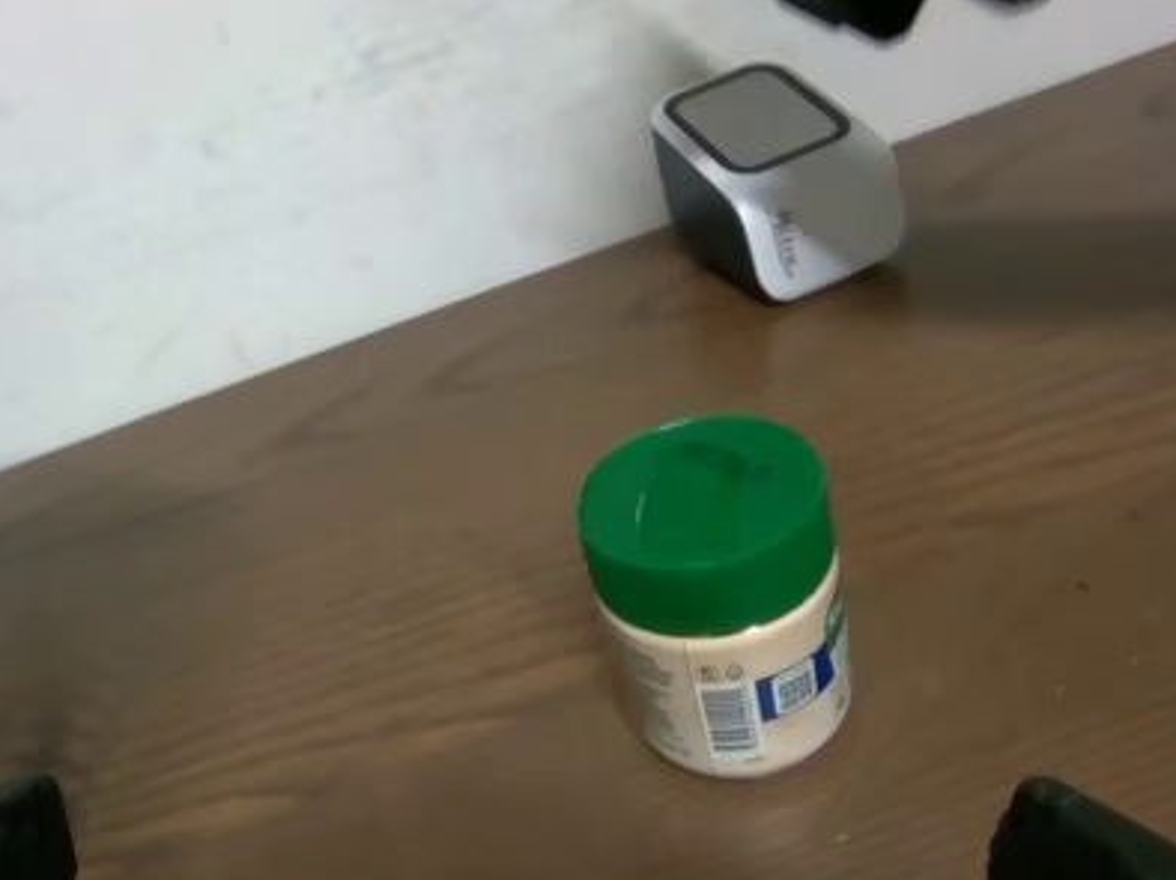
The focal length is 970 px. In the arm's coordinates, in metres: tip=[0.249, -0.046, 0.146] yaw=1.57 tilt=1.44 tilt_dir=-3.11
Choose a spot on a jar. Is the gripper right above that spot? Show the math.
Jar: at (705, 517)
Where the gripper would land: below the picture
Error right in the picture ≈ 0.029 m
Error up in the picture ≈ 0.140 m
Picture right, in the arm's axes = (cos(yaw), sin(yaw)) = (cos(1.57), sin(1.57)) = (0.001, 1.000)
Picture up, in the arm's axes = (-sin(yaw), cos(yaw)) = (-1.000, 0.001)
Move = error right × picture right + error up × picture up = 0.029 × (0.001, 1.000) + 0.140 × (-1.000, 0.001) = (-0.140, 0.029) m
Target = tip + move = (0.249, -0.046) + (-0.140, 0.029) = (0.109, -0.017) m
Distance to move = √((-0.140)² + 0.029²) = 0.143 m
Lined up (within 0.02 m)? 0.143 ≥ 0.02, so no
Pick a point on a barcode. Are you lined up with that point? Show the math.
Barcode: at (726, 699)
Where the gripper would land: below the picture
Error right in the picture ≈ 0.024 m
Error up in the picture ≈ 0.121 m
Picture right, in the arm's axes = (cos(yaw), sin(yaw)) = (cos(1.57), sin(1.57)) = (0.001, 1.000)
Picture up, in the arm's axes = (-sin(yaw), cos(yaw)) = (-1.000, 0.001)
Move = error right × picture right + error up × picture up = 0.024 × (0.001, 1.000) + 0.121 × (-1.000, 0.001) = (-0.121, 0.024) m
Target = tip + move = (0.249, -0.046) + (-0.121, 0.024) = (0.128, -0.022) m
Distance to move = √((-0.121)² + 0.024²) = 0.123 m
Lined up (within 0.02 m)? 0.123 ≥ 0.02, so no
